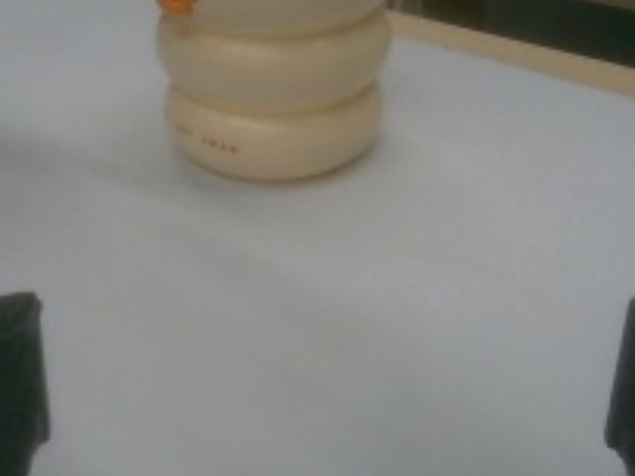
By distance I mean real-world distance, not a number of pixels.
The distance separating pixel <353, 427> and pixel <568, 228> is roughly 5.5in.
The camera is separated from pixel <415, 325> by 9.4in.
Checking pixel <568, 228> against pixel <126, 122>, the farther from the camera turns out to be pixel <126, 122>.
Between pixel <126, 122> and pixel <415, 325>, the distance is 7.7in.
Between pixel <147, 474> and pixel <449, 287>, the greater distance from the camera belongs to pixel <449, 287>.
